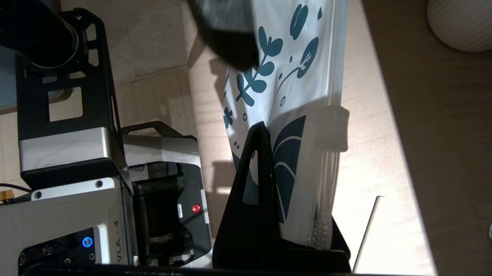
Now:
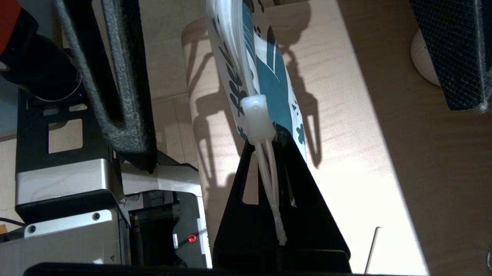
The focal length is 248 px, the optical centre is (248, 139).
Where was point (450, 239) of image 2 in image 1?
[453, 209]
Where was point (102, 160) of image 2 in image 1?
[102, 128]
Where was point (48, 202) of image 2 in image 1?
[51, 169]
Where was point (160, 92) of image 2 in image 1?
[164, 63]
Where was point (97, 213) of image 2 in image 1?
[100, 180]
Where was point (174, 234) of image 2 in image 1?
[179, 204]
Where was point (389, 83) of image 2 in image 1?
[400, 46]
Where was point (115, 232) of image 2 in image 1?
[118, 199]
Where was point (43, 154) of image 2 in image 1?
[44, 122]
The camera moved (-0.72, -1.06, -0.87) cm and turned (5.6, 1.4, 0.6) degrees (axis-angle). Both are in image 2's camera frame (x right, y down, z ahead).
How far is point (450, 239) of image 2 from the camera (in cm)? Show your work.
Match in image 1: (453, 209)
Lens distortion: small
With the camera's turn undone = (453, 209) rotated by (-5.6, -1.4, -0.6) degrees = (450, 232)
Parallax in y = 232 - 239 = -7 px, too small to triangulate
Estimated depth: about 24.6 cm
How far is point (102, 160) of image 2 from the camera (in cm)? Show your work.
Match in image 1: (102, 128)
Lens distortion: small
With the camera's turn undone = (102, 128) rotated by (-5.6, -1.4, -0.6) degrees = (94, 154)
Parallax in x = 94 - 102 = -8 px, too small to triangulate
Estimated depth: about 40.8 cm
